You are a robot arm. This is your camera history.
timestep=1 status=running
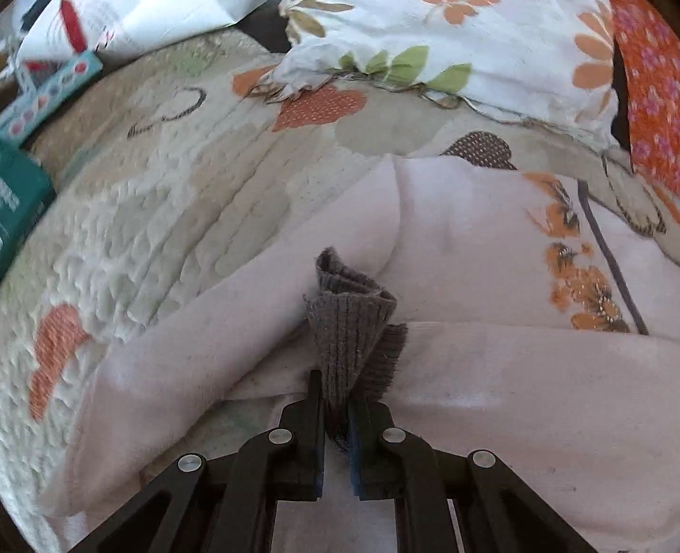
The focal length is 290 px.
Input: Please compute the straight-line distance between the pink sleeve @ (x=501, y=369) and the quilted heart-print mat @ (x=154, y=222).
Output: 236 mm.
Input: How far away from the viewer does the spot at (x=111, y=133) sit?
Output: 275 mm.
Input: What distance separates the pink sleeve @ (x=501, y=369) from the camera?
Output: 120 mm.
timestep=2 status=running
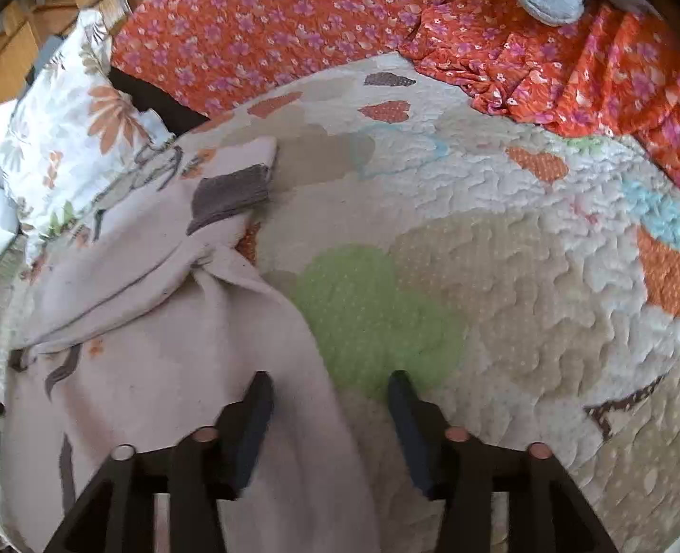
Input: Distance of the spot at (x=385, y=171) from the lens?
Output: 219 mm.
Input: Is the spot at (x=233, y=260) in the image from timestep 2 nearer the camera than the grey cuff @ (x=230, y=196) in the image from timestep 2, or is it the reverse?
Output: The spot at (x=233, y=260) in the image from timestep 2.
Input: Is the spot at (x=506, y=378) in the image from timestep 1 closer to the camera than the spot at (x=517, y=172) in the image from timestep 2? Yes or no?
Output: Yes.
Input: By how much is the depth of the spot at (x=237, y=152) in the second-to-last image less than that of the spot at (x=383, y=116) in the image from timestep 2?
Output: 64 mm.
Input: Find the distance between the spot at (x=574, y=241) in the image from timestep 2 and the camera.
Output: 136 mm.
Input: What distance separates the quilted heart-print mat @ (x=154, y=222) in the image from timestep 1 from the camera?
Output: 179 mm.
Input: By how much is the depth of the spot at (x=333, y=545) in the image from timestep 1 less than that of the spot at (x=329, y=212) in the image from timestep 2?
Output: 120 mm.
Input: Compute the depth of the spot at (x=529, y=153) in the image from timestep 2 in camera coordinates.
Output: 200 mm.
